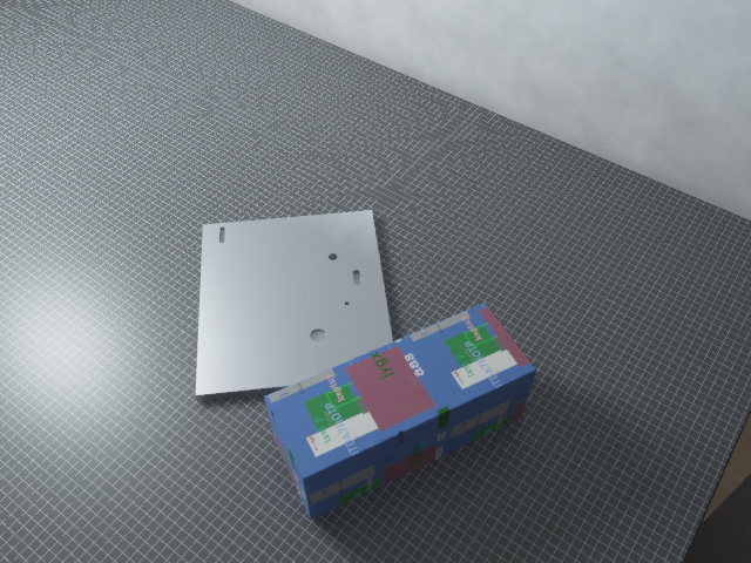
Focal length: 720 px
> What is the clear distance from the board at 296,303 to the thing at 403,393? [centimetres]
~0.7 cm
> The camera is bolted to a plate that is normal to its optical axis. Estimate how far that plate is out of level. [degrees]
~39°
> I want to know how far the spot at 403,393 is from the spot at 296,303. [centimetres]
~18.6 cm
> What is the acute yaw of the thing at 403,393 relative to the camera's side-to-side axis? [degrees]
~27°
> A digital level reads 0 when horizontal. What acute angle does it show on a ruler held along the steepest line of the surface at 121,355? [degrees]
~0°
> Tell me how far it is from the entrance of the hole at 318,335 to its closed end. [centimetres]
~0.4 cm
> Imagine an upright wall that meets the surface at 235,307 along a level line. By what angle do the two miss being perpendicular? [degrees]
~0°
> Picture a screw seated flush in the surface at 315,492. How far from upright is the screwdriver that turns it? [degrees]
~90°
